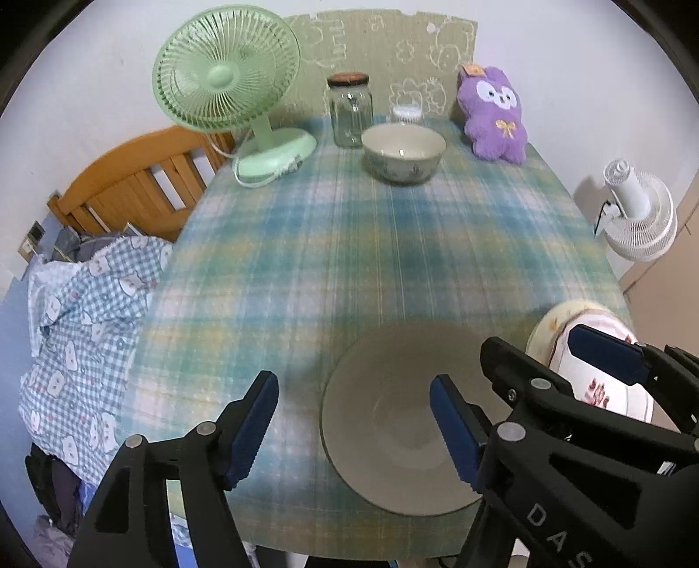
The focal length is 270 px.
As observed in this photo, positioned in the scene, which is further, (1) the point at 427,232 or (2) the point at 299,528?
(1) the point at 427,232

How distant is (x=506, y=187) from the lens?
37.0cm

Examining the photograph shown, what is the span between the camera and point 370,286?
290 mm

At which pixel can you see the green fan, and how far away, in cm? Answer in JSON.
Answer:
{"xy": [231, 88], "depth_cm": 24.1}

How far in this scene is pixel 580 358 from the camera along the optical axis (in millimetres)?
109

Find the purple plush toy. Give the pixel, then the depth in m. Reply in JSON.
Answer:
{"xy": [493, 114], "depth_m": 0.350}

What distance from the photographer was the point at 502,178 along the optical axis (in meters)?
0.383

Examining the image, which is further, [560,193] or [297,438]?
[560,193]

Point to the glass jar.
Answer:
(350,109)

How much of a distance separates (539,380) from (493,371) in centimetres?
3.2

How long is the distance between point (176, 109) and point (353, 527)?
0.550m

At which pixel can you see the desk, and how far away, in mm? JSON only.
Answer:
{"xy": [305, 244], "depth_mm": 329}

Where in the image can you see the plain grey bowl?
(393, 419)

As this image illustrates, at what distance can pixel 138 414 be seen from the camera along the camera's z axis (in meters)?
0.227

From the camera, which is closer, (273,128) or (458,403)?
(458,403)

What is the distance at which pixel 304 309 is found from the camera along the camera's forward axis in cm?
28.3

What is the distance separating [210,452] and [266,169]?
46.8 centimetres

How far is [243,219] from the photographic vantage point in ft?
1.200

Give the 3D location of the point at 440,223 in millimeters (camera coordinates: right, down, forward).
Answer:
(117, -108, 332)

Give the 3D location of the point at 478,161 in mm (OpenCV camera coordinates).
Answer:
(235, -267, 409)

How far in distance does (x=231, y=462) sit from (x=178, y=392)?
24.6 cm

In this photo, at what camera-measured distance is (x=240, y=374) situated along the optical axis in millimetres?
252
